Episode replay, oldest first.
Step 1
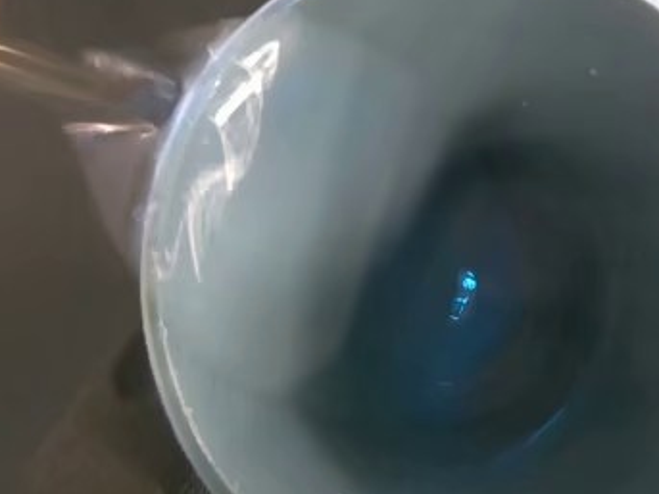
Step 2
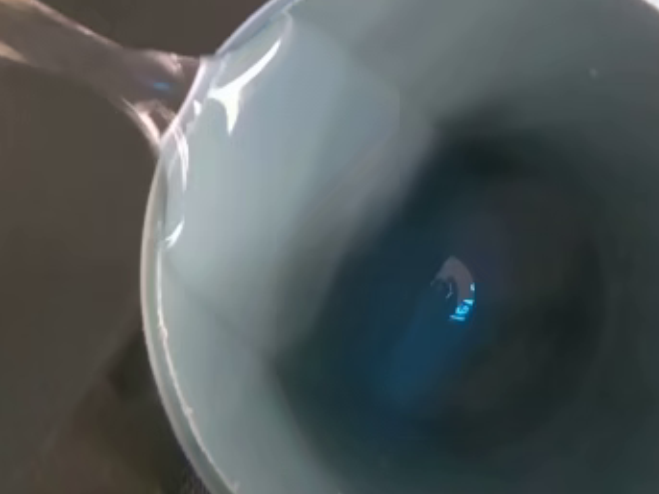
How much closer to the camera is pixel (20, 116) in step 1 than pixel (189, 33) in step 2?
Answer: 6.1 cm.
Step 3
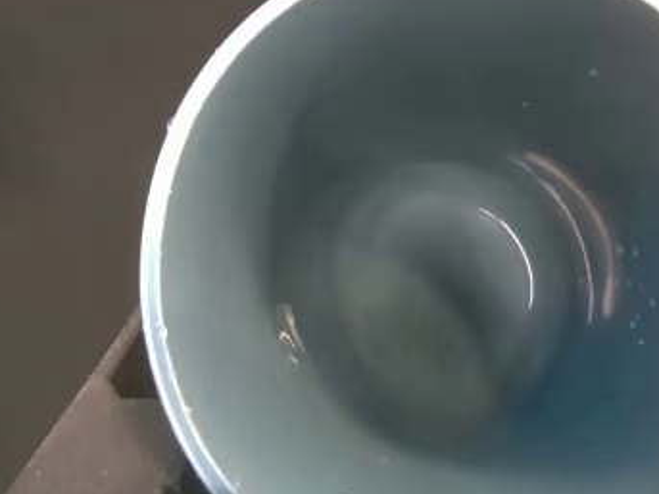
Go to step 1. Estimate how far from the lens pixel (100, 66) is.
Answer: 25.7 cm.
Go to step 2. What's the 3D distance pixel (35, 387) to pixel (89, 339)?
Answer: 3.2 cm.
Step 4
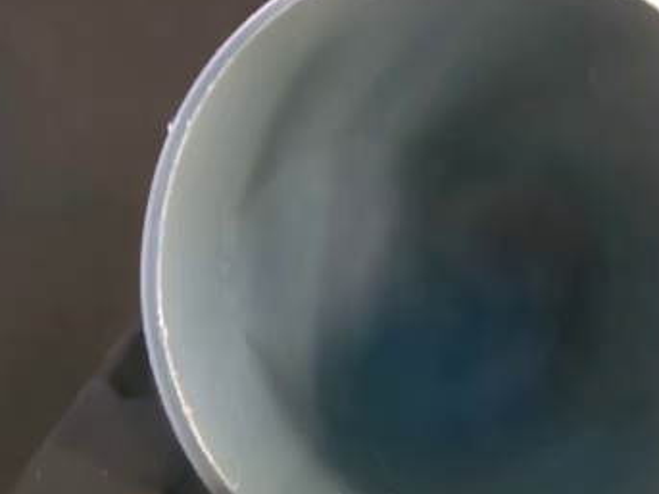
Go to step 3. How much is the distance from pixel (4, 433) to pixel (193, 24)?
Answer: 23.0 cm.
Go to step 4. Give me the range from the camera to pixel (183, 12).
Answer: 28.0 cm.
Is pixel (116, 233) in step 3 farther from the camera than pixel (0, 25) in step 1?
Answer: Yep.
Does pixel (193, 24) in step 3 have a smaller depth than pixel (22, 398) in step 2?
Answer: Nope.
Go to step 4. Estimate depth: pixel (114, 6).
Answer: 25.2 cm.
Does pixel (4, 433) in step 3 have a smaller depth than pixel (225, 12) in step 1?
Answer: Yep.
